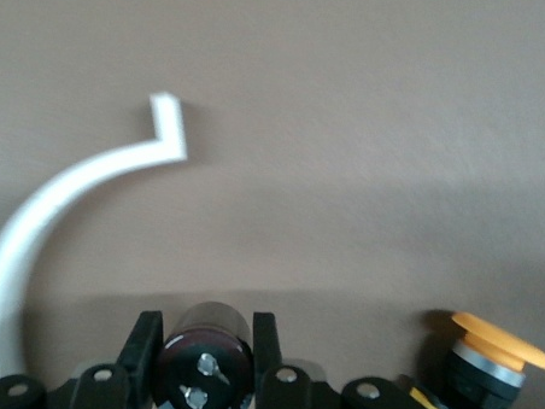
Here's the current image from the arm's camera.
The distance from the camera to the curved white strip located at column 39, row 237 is 17.6 cm.
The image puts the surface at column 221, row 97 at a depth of 20.1 cm.
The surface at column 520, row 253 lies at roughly 22.8 cm from the camera.
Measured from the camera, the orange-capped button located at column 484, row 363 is 19.9 cm away.
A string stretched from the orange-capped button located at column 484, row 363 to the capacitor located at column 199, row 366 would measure 12.8 cm.
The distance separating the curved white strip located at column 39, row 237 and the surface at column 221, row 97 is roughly 9.4 cm.
